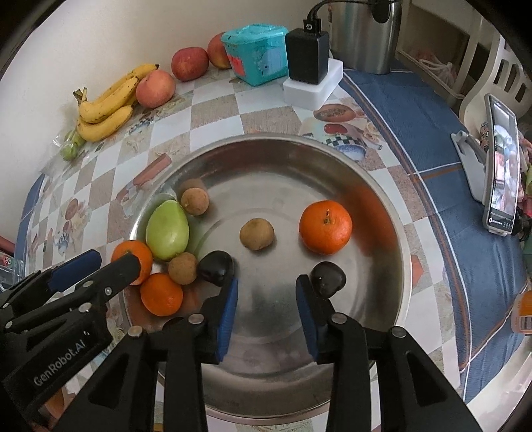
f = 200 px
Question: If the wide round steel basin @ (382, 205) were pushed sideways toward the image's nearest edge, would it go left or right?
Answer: right

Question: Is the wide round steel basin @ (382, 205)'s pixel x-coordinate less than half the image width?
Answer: no

